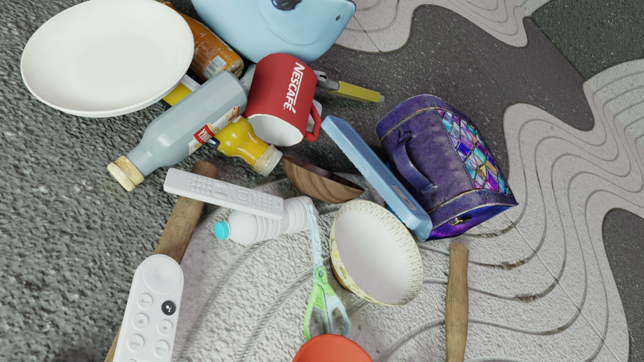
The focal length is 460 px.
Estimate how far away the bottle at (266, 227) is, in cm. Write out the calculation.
Edge pixels: (215, 234), (317, 211)
True size ≈ 12.5 cm
Size in pixels = √((317 - 215)² + (234 - 211)²) = 105 px
Depth = focal length × true size / size in pixels = 460 × 12.5 / 105 = 54.8 cm
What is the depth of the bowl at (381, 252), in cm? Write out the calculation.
Edge pixels: (376, 203), (376, 304)
True size ≈ 12.9 cm
Size in pixels = 304 - 203 = 101 px
Depth = focal length × true size / size in pixels = 460 × 12.9 / 101 = 58.8 cm
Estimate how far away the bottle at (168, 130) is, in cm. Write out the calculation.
Edge pixels: (115, 179), (241, 85)
True size ≈ 17.1 cm
Size in pixels = √((241 - 115)² + (179 - 85)²) = 157 px
Depth = focal length × true size / size in pixels = 460 × 17.1 / 157 = 50.1 cm
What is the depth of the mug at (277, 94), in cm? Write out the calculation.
Edge pixels: (281, 53), (281, 147)
True size ≈ 13.1 cm
Size in pixels = 147 - 53 = 94 px
Depth = focal length × true size / size in pixels = 460 × 13.1 / 94 = 64.1 cm
